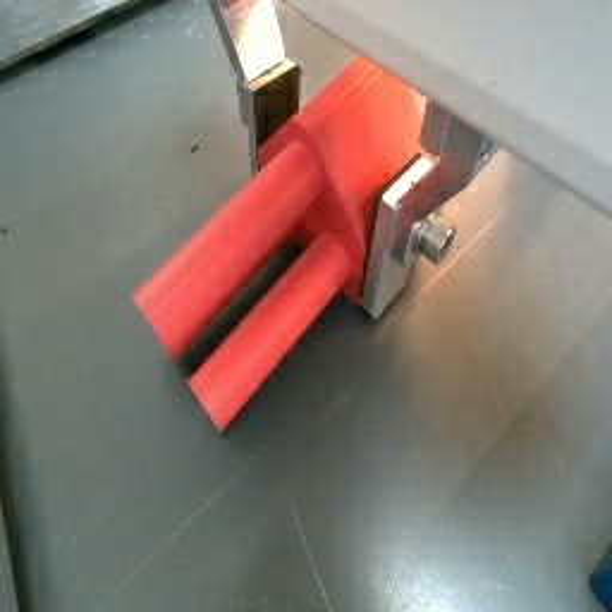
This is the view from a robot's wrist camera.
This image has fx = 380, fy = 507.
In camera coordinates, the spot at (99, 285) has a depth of 155 mm.
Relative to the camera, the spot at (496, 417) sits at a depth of 120 mm.
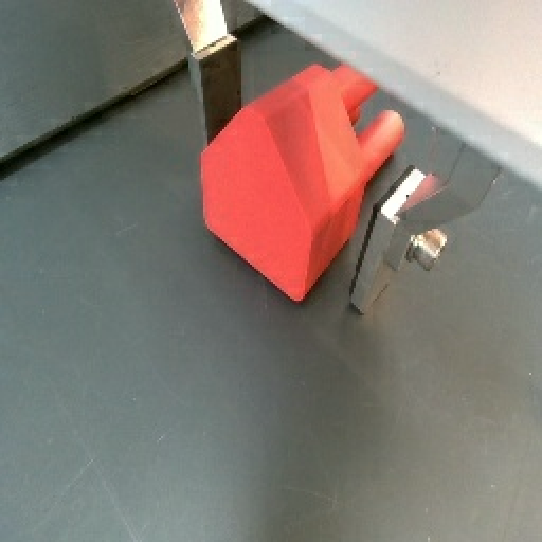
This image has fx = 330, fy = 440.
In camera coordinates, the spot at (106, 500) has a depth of 96 mm.
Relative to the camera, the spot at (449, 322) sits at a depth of 127 mm.
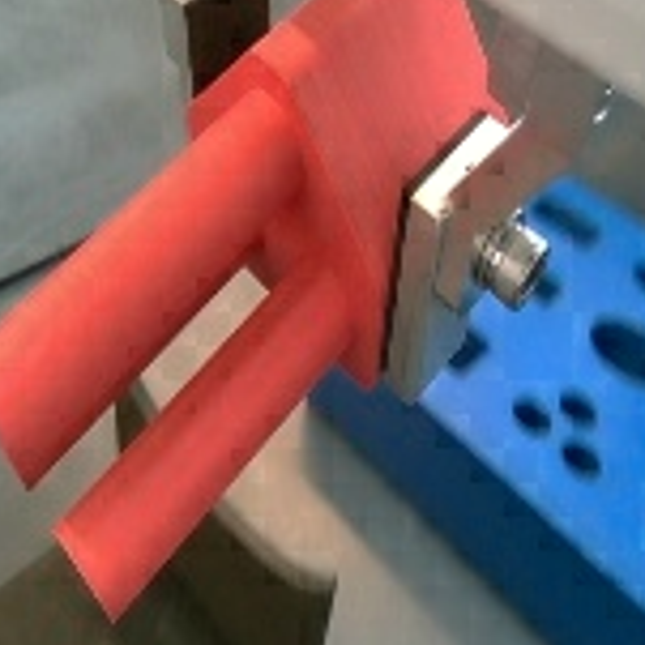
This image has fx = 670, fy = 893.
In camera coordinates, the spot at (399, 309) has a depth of 128 mm.
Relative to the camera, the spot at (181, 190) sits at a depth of 115 mm.
